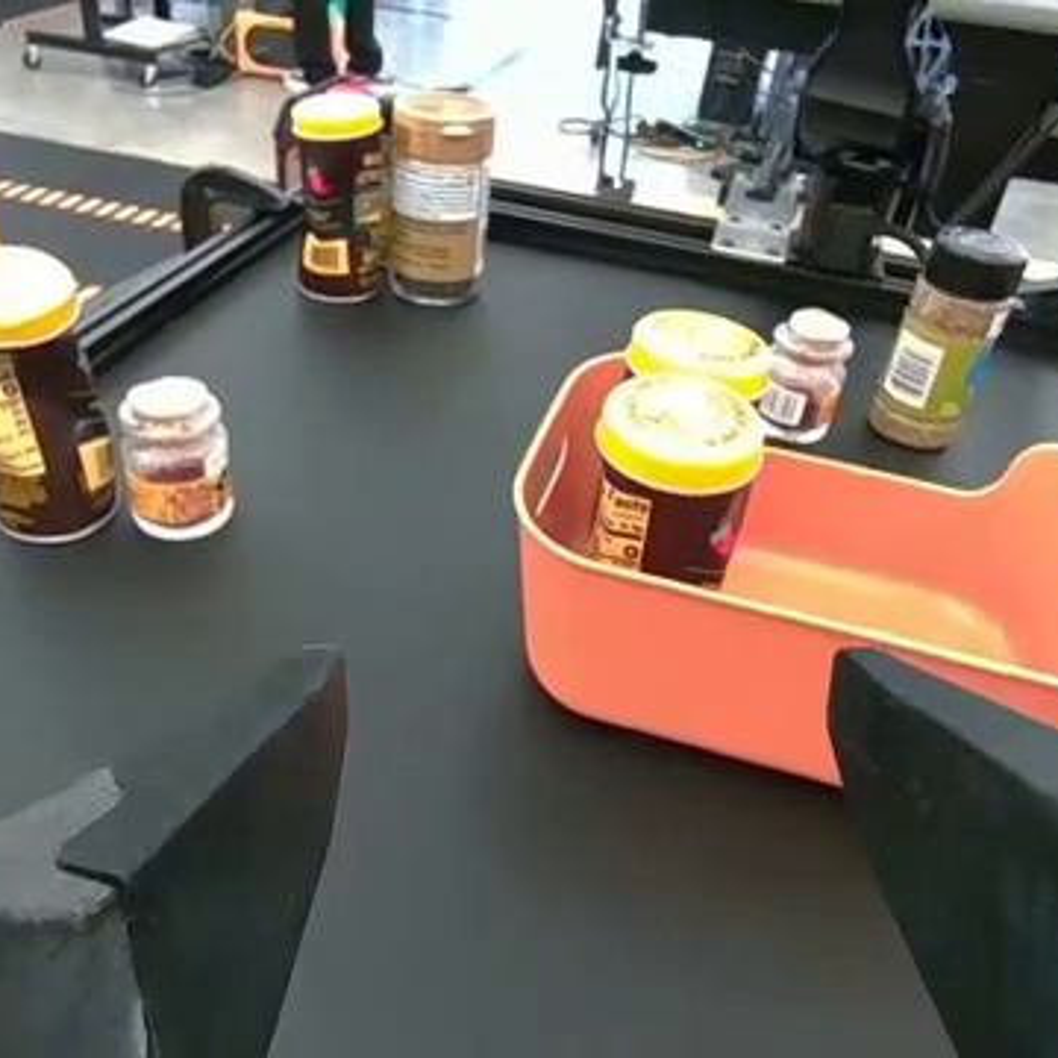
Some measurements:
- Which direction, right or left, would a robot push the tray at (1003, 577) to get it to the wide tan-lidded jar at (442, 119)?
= left
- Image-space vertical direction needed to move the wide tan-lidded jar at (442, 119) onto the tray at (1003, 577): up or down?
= down
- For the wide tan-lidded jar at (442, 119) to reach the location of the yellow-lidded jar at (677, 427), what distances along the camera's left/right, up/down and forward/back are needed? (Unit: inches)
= right: 3.3; down: 7.9; back: 9.7
